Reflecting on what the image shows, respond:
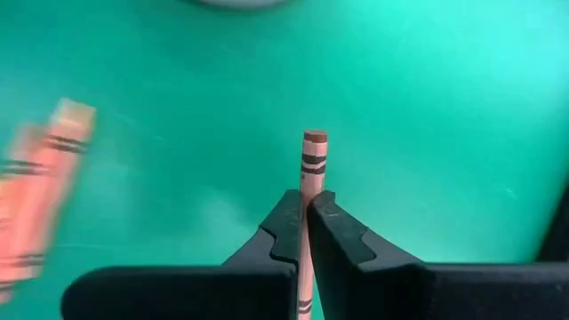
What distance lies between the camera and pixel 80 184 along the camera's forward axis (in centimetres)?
15.2

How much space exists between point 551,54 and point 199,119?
221 mm

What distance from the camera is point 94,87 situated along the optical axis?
151mm

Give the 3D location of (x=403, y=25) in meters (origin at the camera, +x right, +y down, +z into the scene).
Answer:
(0.071, -0.078, 0.169)

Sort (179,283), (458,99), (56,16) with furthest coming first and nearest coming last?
(458,99) → (56,16) → (179,283)

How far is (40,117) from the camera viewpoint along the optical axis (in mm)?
148

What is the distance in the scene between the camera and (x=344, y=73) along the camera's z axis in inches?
6.54

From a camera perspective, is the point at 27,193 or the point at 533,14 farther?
the point at 533,14

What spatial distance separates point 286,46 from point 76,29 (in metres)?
0.11

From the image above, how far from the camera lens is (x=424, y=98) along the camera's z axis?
6.81 inches

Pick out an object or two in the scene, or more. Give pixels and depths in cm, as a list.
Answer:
- brown crayon (313, 152): 9.8 cm

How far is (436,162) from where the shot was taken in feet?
0.58

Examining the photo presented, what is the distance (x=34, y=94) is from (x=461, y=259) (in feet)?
0.86

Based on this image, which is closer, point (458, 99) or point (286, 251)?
point (286, 251)

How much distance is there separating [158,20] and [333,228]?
143 millimetres

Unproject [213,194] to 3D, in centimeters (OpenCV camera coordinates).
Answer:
(-3.9, 2.0, 16.1)

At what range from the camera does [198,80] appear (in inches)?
6.17

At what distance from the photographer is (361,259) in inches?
2.42
